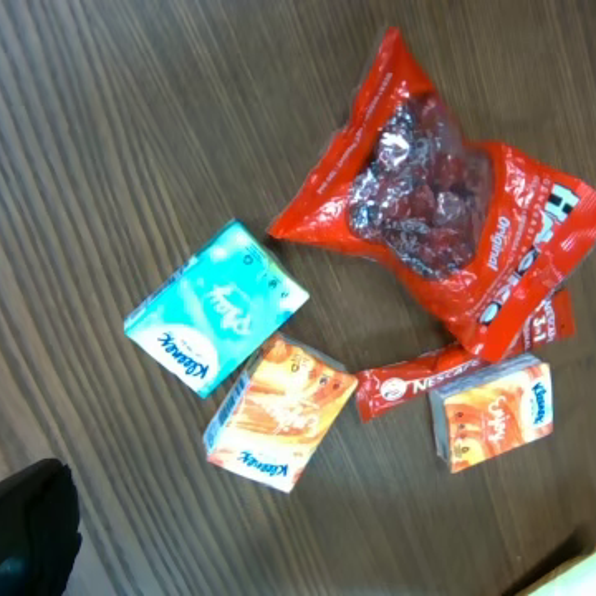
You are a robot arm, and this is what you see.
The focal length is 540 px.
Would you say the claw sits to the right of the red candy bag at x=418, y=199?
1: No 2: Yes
1
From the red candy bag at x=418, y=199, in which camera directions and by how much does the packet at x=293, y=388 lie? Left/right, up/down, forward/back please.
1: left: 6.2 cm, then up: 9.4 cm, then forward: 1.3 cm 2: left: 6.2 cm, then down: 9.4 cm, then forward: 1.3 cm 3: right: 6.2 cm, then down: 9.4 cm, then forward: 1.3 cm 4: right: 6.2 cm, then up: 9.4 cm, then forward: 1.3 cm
2
